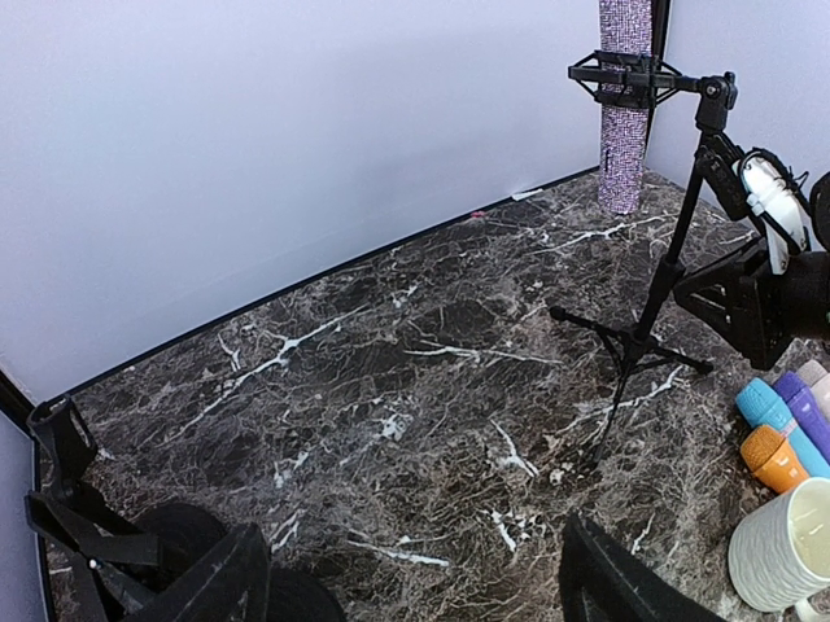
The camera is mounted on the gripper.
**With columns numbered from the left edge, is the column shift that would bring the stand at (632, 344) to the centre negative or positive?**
Negative

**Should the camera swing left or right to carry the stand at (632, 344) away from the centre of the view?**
Left

